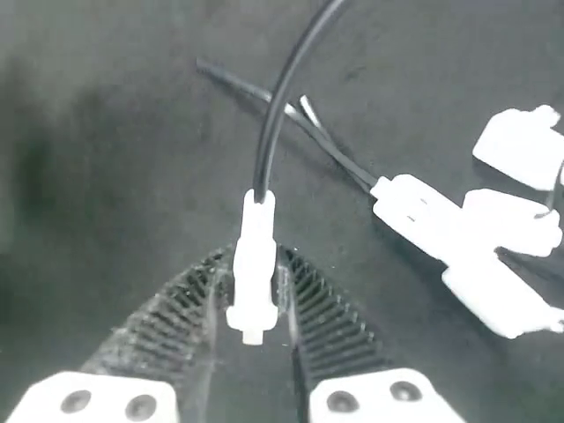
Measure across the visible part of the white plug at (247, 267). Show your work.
Real span ≈ 1.3 cm
Opposite edges: (233, 267), (274, 267)
Span in pixels = 274 − 233 = 41 px
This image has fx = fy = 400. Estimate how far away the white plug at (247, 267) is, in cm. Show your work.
Distance = focal length × real span / span in pixels = 400 × 1.3 / 41 = 12.7 cm
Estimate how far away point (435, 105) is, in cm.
24.0
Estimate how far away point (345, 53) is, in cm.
23.7
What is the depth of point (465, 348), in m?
0.24
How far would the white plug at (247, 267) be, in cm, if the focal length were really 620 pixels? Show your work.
Distance = focal length × real span / span in pixels = 620 × 1.3 / 41 = 19.7 cm
